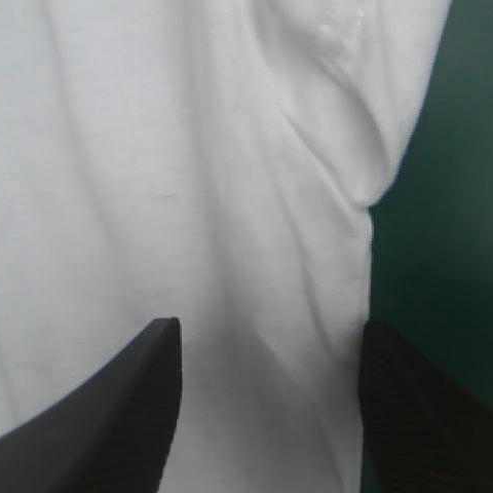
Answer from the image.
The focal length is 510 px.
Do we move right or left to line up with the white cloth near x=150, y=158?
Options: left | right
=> left
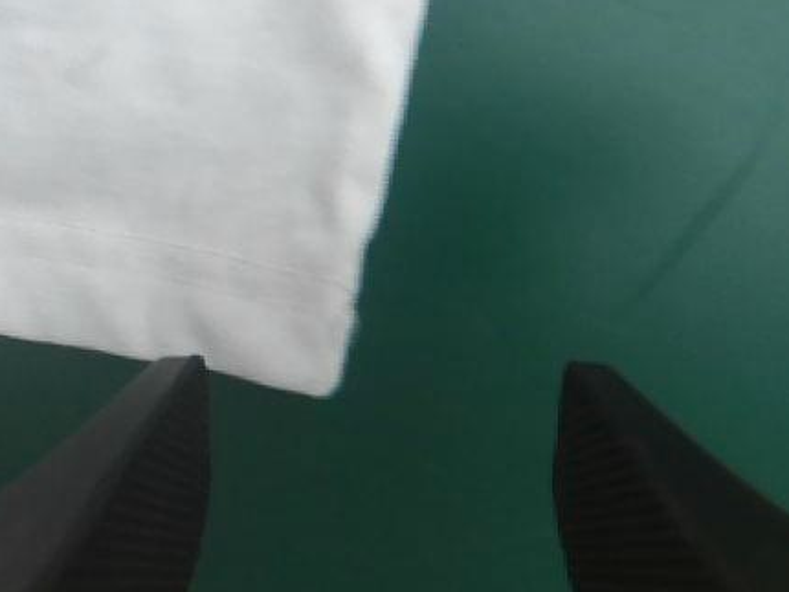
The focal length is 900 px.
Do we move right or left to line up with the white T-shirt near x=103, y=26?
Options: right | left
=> left
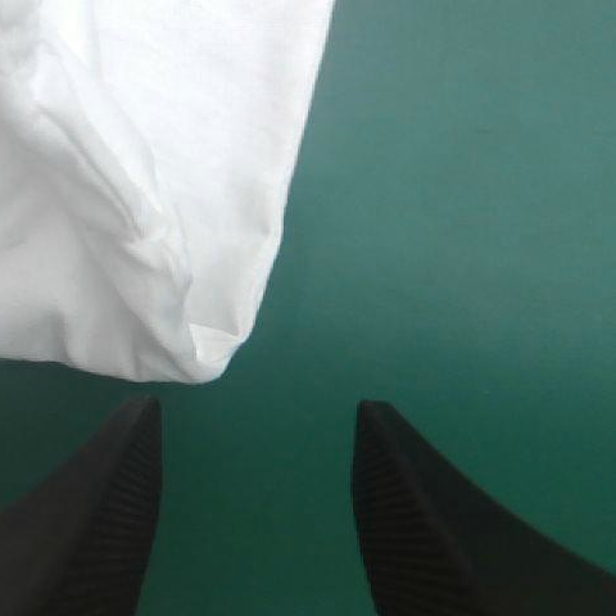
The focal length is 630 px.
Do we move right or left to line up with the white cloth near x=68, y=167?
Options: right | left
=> left
